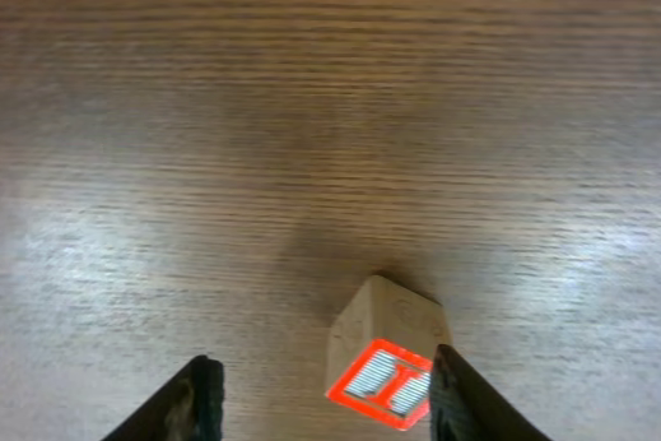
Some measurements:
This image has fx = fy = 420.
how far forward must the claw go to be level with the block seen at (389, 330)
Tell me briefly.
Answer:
About 0.9 inches, forward only.
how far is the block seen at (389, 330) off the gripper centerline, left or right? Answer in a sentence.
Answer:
My estimate is 0.9 inches right.
